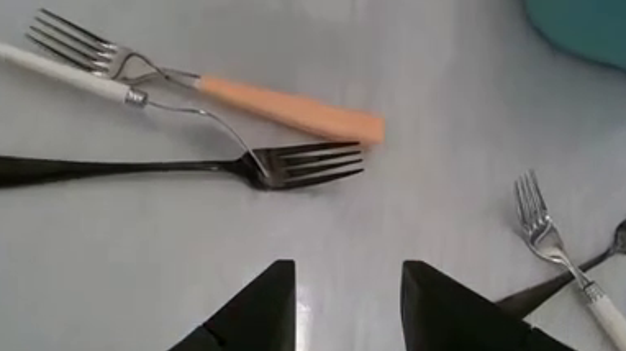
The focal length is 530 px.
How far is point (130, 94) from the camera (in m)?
0.28
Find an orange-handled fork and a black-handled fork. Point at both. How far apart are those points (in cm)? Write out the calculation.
Orange-handled fork: pixel (108, 59), depth ≈ 29.8 cm
Black-handled fork: pixel (313, 164), depth ≈ 30.1 cm
Difference across the image ≈ 12.9 cm
Depth difference = 30.1 − 29.8 = 0.3 cm
Total distance = √(difference across the image² + depth difference²) = √(12.9² + 0.3²) = 12.9 cm
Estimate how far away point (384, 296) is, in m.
0.29
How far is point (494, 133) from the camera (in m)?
0.35
